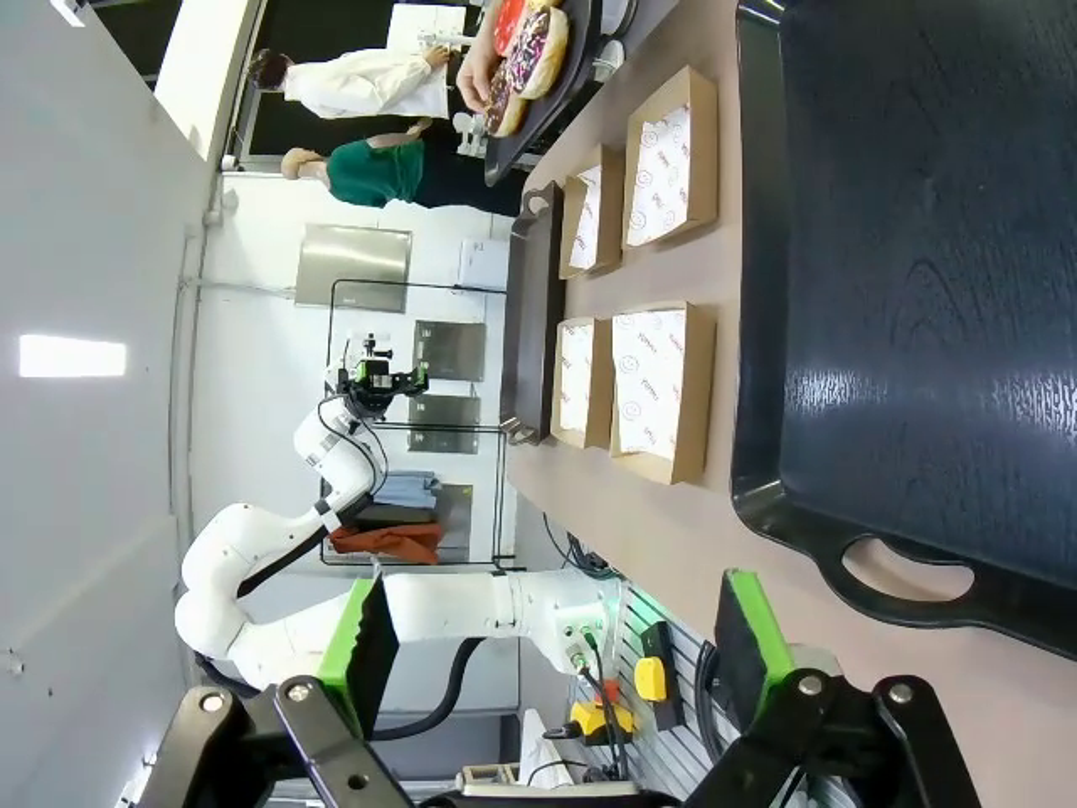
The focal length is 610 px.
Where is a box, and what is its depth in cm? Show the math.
Location: (682, 463)
Edge pixels: (653, 481), (666, 303)
Size in pixels = √((666 − 653)² + (481 − 303)²) = 178 px
Actual size ≈ 14.8 cm
Distance = focal length × actual size / size in pixels = 610 × 14.8 / 178 = 50.7 cm
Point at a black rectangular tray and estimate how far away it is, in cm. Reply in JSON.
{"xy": [535, 388], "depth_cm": 90.8}
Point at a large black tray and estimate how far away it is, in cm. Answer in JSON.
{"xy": [906, 408], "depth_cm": 26.7}
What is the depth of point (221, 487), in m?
3.827
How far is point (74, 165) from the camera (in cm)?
187.6
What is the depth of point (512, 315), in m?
1.111
